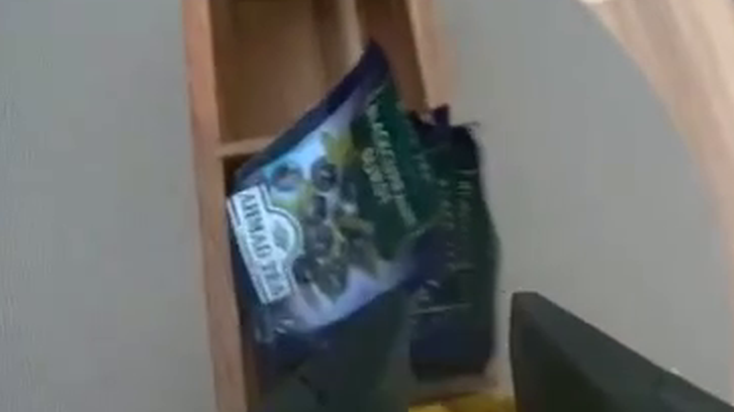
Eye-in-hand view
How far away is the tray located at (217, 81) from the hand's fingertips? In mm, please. 127 millimeters
